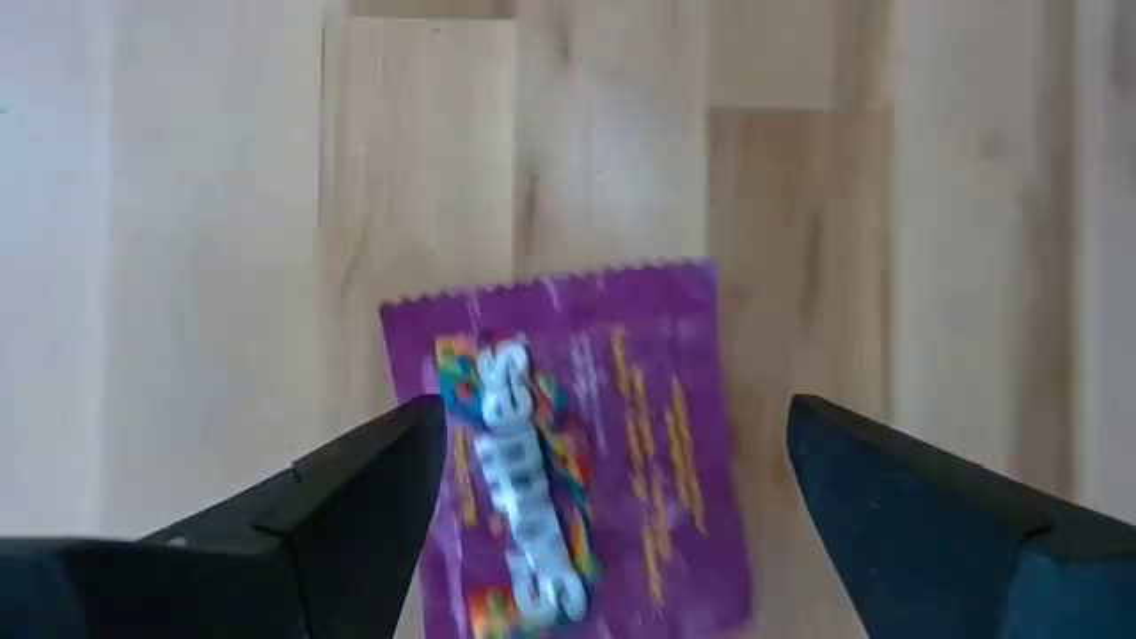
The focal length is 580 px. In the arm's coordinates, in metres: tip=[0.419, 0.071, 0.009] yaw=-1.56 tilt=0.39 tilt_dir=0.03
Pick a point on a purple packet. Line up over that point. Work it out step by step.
Purple packet: at (577, 442)
Going straight down, the gripper lands at: (619, 416)
Gap right in the picture ≈ -0.009 m
Gap up in the picture ≈ -0.006 m
Picture right, in the arm's axes = (cos(yaw), sin(yaw)) = (cos(-1.56), sin(-1.56)) = (0.011, -1.000)
Picture up, in the arm's axes = (-sin(yaw), cos(yaw)) = (1.000, 0.011)
Move = gap right * picture right + gap up * picture up = -0.009 * (0.011, -1.000) + (-0.006) * (1.000, 0.011) = (-0.006, 0.009) m
Target = tip + move = (0.419, 0.071) + (-0.006, 0.009) = (0.413, 0.080) m
Distance to move = sqrt((-0.006)^2 + 0.009^2) = 0.011 m
Lined up before the move (within 0.02 m)? 0.011 < 0.02, so yes
